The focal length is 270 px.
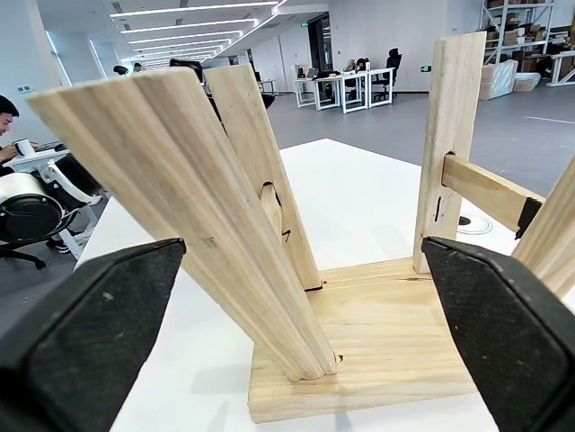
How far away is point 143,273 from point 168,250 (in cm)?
1.3

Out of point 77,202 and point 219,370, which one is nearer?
point 219,370

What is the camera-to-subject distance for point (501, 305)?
62 mm

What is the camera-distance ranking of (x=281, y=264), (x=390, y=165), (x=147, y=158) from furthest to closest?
1. (x=390, y=165)
2. (x=281, y=264)
3. (x=147, y=158)

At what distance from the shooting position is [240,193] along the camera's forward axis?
0.111 m

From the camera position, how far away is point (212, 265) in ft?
0.408

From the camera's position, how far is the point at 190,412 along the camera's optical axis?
0.228 metres

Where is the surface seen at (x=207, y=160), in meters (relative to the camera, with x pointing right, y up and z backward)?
(-0.033, 0.025, -0.098)

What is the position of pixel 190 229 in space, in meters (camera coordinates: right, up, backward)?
(-0.044, 0.000, -0.110)

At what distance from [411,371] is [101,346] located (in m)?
0.207

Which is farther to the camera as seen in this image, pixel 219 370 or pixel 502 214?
pixel 219 370

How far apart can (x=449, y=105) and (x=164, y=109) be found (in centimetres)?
20.2

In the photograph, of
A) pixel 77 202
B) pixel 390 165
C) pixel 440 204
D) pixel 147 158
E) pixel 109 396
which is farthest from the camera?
pixel 390 165

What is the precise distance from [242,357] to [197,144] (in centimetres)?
23.2

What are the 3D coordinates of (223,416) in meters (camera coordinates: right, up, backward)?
(-0.062, -0.151, -0.221)

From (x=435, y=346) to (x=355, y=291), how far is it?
0.284 feet

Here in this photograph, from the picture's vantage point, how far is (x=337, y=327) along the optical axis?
24.6 cm

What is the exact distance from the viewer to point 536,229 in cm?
14.9

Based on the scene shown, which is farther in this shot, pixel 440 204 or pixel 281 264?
pixel 440 204

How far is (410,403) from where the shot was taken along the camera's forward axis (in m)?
0.206

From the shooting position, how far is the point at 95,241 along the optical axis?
0.527 meters

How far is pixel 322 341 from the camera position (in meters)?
0.190

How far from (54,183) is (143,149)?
1.305 ft
